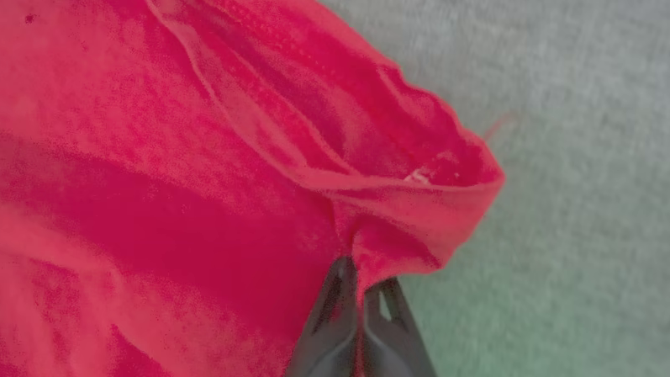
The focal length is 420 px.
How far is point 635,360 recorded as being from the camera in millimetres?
119

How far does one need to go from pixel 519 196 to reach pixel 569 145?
0.022 m

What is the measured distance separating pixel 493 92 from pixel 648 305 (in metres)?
0.079

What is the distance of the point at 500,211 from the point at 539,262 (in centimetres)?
1.9

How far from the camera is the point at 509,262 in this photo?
122 millimetres

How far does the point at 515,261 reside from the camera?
0.399 ft

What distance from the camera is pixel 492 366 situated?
4.76 inches

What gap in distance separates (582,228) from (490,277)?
0.031 metres

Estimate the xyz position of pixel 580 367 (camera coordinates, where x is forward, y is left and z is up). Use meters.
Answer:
(0.119, -0.073, -0.053)

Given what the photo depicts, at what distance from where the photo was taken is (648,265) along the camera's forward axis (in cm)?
11.9

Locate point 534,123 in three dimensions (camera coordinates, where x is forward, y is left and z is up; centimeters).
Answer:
(12.3, -6.0, 2.0)

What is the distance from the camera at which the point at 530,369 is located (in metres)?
0.120

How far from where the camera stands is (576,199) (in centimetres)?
12.1

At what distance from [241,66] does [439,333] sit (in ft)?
0.314

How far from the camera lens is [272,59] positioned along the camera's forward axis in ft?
0.381

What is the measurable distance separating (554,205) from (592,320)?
3.6 cm

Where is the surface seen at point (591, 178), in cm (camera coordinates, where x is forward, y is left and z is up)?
(12.1, -7.7, 0.3)

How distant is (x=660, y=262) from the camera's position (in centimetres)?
11.9
